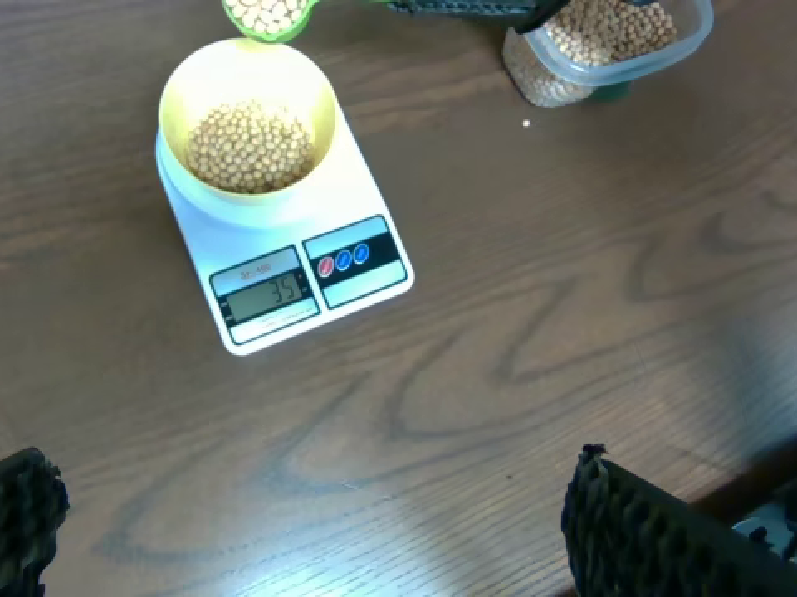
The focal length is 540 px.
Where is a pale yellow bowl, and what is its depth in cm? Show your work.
Location: (236, 72)
Edge pixels: (159, 107), (333, 136)
Span in pixels = √((333 − 159)² + (136 − 107)²) = 176 px
Real span ≈ 11.7 cm
Distance = focal length × real span ÷ span in pixels = 540 × 11.7 ÷ 176 = 35.9 cm
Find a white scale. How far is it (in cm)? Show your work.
Location: (291, 272)
Edge pixels: (188, 249), (373, 178)
Span in pixels = √((373 − 188)² + (249 − 178)²) = 198 px
Real span ≈ 15.0 cm
Distance = focal length × real span ÷ span in pixels = 540 × 15.0 ÷ 198 = 40.9 cm
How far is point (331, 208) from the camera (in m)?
0.410
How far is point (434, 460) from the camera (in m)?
0.392
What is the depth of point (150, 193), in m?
0.422
